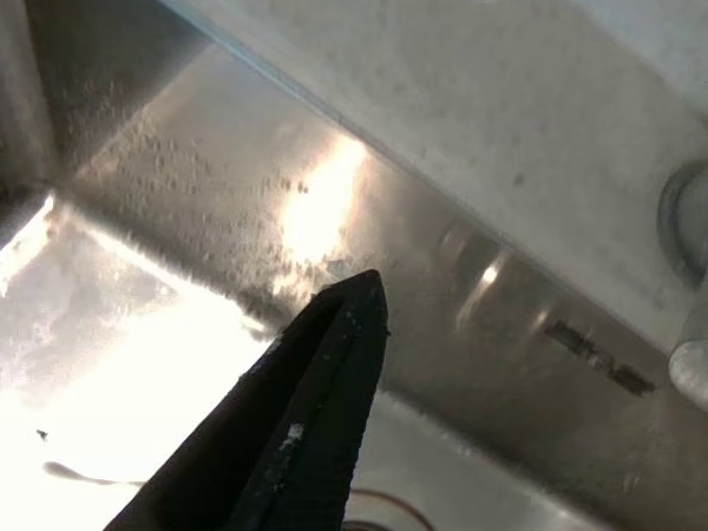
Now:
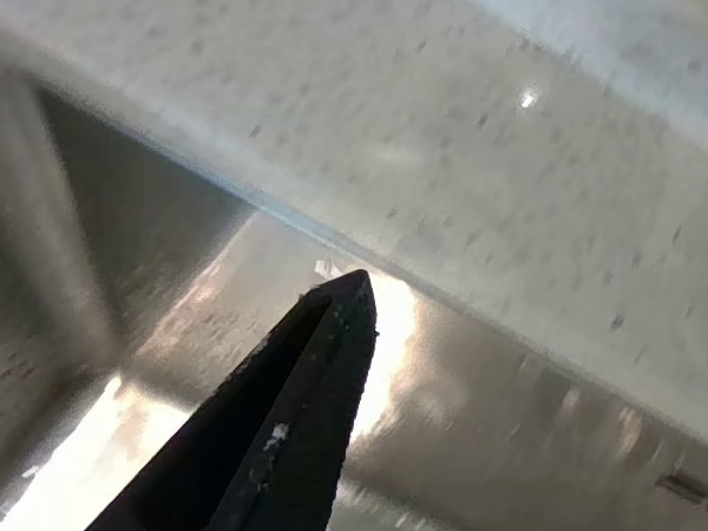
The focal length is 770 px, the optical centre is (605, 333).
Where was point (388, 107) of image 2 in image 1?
out of view
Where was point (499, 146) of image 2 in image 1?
[431, 11]
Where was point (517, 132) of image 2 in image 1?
[449, 0]
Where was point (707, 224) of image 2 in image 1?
[610, 108]
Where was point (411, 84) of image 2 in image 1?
out of view
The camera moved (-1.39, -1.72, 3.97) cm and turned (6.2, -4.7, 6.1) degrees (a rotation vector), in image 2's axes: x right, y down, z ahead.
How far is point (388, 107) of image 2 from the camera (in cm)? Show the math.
Match in image 1: out of view, so can't triangulate
Depth by eye ≈ 20.6 cm
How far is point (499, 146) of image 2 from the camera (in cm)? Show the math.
Match in image 1: (431, 11)
Lens distortion: small
With the camera's turn undone = (431, 11) rotated by (-6.2, 4.7, -6.1) degrees = (474, 125)
Disparity in x = 474 − 499 = -25 px
Pixels from centre = 474 − 605 = -131 px
Depth = (focal length × move right − pixels from centre × move ahead) ÷ disparity = (770 × (-1.39) − (-131) × 3.97) ÷ (-25) = (-1070.3 − (-520.07)) ÷ (-25) = -550.23 ÷ (-25) = 22.0 cm
